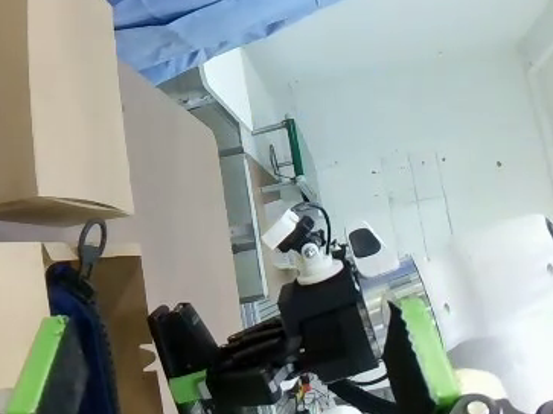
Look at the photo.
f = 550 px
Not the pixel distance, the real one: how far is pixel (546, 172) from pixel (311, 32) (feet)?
Estimated: 6.4 feet.
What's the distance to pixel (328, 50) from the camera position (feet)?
Roughly 12.0 feet.
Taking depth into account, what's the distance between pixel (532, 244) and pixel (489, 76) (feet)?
That's roughly 12.6 feet.
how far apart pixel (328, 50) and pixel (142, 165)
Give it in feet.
Around 10.1 feet, point to point.
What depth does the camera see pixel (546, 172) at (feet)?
About 12.1 feet from the camera.
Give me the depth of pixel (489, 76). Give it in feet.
It's roughly 12.6 feet from the lens.
